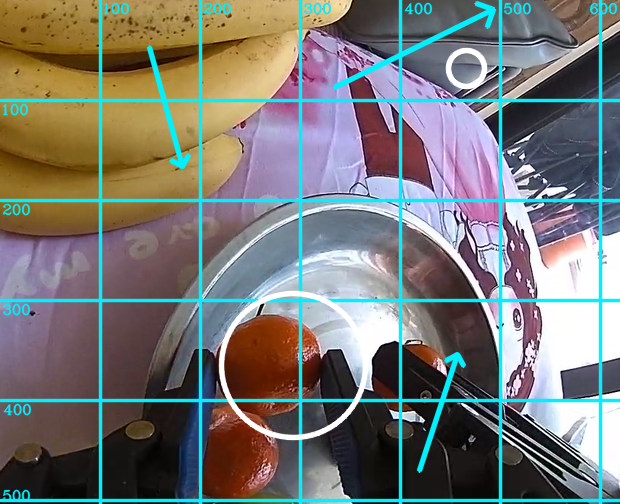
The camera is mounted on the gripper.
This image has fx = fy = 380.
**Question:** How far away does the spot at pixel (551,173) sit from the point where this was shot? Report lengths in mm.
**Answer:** 965 mm

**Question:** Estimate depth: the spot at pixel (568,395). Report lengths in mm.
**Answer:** 587 mm

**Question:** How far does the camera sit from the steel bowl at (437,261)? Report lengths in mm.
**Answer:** 232 mm

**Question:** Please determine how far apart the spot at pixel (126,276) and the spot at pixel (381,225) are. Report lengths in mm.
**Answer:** 138 mm

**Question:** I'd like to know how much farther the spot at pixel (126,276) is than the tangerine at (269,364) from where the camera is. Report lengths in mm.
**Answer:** 36 mm

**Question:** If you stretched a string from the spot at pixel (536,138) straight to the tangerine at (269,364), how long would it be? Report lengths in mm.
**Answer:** 1167 mm

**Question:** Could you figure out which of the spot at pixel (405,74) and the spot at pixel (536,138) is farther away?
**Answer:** The spot at pixel (536,138)

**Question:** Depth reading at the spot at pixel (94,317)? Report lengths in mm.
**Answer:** 138 mm

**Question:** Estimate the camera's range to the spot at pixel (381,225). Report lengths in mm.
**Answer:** 211 mm

